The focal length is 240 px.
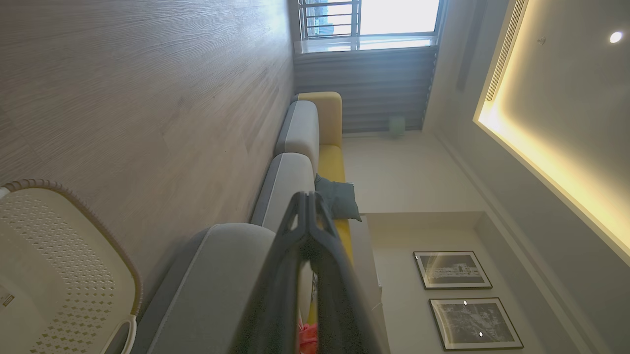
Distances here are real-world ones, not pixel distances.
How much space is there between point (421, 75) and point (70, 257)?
12.973 ft

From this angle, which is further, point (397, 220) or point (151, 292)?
point (397, 220)

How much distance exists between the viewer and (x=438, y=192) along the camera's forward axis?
9.134 feet

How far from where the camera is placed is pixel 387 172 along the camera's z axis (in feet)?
10.264

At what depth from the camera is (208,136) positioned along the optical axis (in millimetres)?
979

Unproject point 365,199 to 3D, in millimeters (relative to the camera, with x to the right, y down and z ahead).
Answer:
(591, 328, 2735)

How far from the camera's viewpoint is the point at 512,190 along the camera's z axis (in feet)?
8.118

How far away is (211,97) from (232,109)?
209 mm

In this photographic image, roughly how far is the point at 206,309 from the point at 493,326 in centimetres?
246.0

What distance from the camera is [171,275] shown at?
635mm

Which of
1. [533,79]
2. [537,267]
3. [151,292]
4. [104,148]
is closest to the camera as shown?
[104,148]

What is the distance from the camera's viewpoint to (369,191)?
9.328 feet

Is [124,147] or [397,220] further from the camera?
[397,220]

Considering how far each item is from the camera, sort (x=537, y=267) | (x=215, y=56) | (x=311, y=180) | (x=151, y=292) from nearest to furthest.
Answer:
(x=151, y=292)
(x=215, y=56)
(x=311, y=180)
(x=537, y=267)

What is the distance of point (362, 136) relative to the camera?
3.864 m

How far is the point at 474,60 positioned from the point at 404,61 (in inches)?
33.80

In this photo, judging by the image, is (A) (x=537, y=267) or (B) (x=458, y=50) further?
(B) (x=458, y=50)

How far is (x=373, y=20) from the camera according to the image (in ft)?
10.457

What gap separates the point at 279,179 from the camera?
1612 mm

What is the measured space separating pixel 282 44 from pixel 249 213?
195.9 centimetres

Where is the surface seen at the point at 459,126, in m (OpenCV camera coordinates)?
(2.047, -0.621, 3.330)

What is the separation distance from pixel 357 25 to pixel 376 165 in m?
1.917

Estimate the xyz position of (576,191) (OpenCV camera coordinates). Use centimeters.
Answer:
(212.9, 16.5, 184.3)
